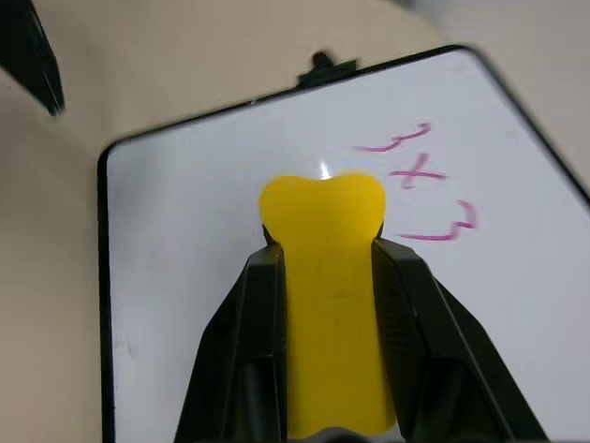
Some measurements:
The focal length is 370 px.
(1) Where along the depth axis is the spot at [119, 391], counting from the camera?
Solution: Around 11.6 cm.
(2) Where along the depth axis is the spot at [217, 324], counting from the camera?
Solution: Around 6.8 cm.
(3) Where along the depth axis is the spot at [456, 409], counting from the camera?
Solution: Around 6.3 cm.
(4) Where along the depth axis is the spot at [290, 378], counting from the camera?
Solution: Around 8.4 cm.
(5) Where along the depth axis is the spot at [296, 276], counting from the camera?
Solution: Around 9.3 cm.
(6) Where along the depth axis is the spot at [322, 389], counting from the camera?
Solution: Around 8.2 cm.
